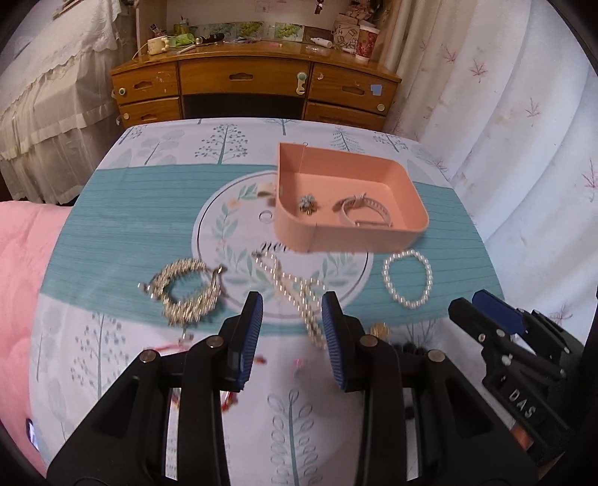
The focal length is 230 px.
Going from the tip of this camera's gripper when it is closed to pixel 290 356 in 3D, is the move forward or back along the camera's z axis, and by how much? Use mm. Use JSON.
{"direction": "forward", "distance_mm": 50}

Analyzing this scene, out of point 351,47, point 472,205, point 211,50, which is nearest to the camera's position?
point 472,205

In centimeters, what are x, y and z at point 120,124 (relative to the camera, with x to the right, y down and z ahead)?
(-80.8, -52.0, 75.7)

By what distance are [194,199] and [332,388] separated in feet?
0.857

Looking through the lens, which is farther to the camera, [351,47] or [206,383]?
[351,47]

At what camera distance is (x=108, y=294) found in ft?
0.596

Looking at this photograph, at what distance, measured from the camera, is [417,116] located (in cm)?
65.1

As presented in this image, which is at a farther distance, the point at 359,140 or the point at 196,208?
the point at 359,140

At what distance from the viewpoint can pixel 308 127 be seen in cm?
40.7

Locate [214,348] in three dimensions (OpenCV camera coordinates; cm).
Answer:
(-2.8, 4.0, 7.2)

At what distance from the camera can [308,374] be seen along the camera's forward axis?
0.567 feet

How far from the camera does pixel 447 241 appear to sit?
28.5 cm

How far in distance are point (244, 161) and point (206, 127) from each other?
0.459 feet

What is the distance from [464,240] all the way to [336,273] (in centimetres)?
23.8

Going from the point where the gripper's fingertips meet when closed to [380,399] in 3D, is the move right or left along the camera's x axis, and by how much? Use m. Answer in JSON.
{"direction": "right", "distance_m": 0.024}

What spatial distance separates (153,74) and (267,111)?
514 mm

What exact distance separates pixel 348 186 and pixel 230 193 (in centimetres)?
16.3

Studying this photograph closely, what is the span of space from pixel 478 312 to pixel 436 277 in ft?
0.469

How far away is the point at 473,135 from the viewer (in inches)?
16.12

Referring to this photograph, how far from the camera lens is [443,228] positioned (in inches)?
11.81

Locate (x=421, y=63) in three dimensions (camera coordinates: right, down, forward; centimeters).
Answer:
(44.4, -59.6, 53.6)

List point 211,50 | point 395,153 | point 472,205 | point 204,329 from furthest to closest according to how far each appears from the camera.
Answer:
point 211,50 → point 472,205 → point 395,153 → point 204,329

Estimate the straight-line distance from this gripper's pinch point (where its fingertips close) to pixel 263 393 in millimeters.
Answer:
104

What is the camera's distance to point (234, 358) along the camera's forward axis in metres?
0.070

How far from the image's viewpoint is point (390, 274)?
24.2cm

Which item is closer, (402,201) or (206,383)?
(206,383)

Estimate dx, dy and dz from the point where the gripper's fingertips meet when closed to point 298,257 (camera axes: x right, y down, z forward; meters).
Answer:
(0.006, -0.012, 0.111)
